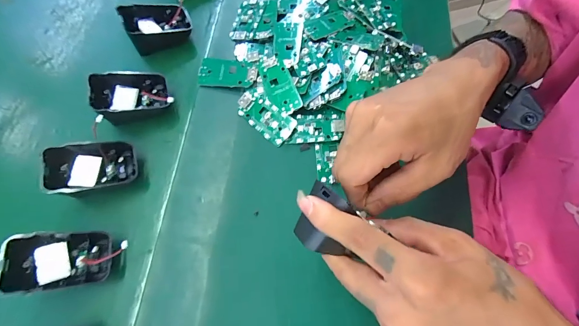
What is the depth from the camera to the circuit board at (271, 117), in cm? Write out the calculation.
Edges: (241, 95), (291, 137)
True span across the view ~ 6.7 cm
Span in pixels = sqrt((291 - 241)**2 + (137 - 95)**2) = 65 px
Focal length ~ 300 px
Distance from the camera = focal length * true span / span in pixels = 300 * 6.7 / 65 = 30.9 cm
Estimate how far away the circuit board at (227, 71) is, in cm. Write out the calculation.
Edges: (198, 71), (257, 76)
True span across the view ~ 6.3 cm
Span in pixels = sqrt((257 - 198)**2 + (76 - 71)**2) = 59 px
Distance from the camera = focal length * true span / span in pixels = 300 * 6.3 / 59 = 32.0 cm
